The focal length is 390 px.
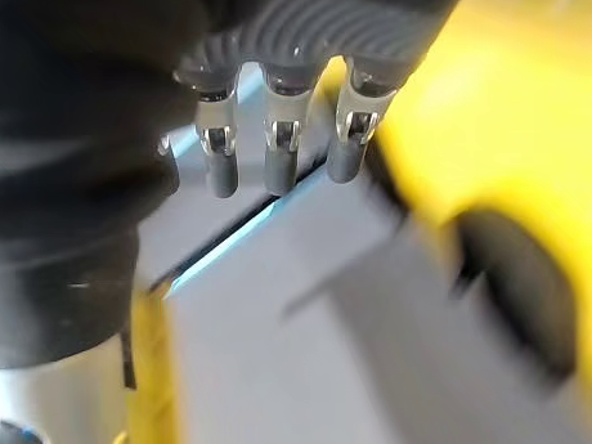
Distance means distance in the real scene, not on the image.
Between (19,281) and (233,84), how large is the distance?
0.283ft

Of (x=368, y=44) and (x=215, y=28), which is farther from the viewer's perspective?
(x=368, y=44)

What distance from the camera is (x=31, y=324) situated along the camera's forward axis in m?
0.060

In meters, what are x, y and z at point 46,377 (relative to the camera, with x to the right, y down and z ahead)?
(-0.046, 0.029, 0.066)

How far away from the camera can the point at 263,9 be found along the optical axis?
6.5cm

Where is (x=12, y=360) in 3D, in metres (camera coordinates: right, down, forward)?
(-0.050, 0.024, 0.062)

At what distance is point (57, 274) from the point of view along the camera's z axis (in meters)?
0.057

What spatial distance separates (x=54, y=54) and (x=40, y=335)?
0.046m

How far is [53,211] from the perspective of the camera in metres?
0.051

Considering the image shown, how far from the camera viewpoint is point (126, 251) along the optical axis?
0.216ft

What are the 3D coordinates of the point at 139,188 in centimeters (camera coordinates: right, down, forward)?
(-2.4, -0.5, 5.9)

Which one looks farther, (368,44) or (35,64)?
(368,44)

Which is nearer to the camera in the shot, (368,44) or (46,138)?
(46,138)

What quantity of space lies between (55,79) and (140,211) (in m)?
0.024

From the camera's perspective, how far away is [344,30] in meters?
0.078

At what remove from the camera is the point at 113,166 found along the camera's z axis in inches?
2.12

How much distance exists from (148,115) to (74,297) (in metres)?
0.033

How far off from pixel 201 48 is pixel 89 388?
6.7 centimetres

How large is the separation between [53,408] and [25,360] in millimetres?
14

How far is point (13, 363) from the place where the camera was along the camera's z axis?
6.2cm

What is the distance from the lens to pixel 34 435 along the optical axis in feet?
0.231
